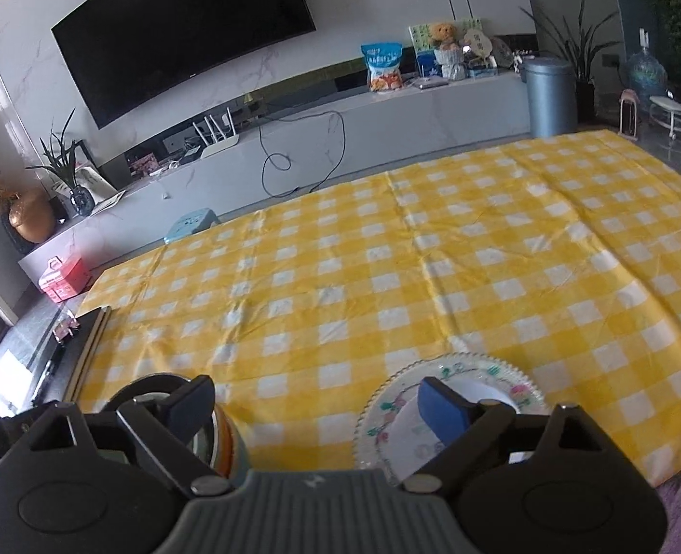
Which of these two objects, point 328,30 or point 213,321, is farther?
point 328,30

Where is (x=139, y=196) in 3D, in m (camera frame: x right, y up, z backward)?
(-0.993, 0.415, -1.578)

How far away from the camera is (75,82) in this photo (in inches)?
50.02

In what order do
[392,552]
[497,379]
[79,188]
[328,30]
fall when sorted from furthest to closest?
1. [79,188]
2. [328,30]
3. [497,379]
4. [392,552]

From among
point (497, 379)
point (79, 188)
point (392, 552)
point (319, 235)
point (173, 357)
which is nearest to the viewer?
point (392, 552)

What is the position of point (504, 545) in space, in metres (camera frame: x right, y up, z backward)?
(0.025, -0.039, -0.038)

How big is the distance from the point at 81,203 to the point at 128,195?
0.379 metres

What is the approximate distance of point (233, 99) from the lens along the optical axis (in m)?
1.586

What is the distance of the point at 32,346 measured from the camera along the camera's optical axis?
1409mm

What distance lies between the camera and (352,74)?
1592 mm

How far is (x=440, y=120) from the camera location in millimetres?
1497

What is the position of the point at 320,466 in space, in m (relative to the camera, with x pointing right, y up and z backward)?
(-0.014, -0.149, -0.258)

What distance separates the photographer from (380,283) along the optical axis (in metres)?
0.404

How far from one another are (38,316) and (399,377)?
231.7cm

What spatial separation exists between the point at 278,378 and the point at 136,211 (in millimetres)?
1664

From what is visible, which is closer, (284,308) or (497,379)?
(497,379)

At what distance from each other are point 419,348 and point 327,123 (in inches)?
54.12

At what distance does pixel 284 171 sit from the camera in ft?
5.223

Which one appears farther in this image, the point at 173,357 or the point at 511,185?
the point at 511,185

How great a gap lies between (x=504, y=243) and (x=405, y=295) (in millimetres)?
139

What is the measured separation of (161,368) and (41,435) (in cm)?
37.0

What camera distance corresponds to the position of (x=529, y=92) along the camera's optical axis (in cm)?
133.6

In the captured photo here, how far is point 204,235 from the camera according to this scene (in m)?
0.636
